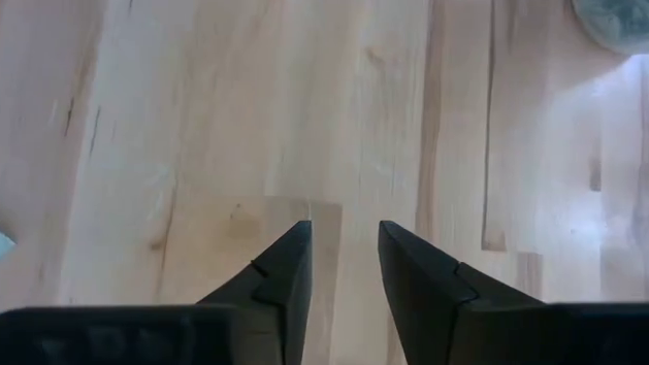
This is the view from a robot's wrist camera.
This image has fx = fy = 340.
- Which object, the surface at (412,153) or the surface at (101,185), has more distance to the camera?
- The surface at (412,153)
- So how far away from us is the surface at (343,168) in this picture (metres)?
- 0.186 metres
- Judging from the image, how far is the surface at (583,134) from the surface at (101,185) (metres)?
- 0.288 metres
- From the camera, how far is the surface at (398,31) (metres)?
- 0.200 metres
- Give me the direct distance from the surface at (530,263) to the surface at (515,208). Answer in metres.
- 0.035 metres
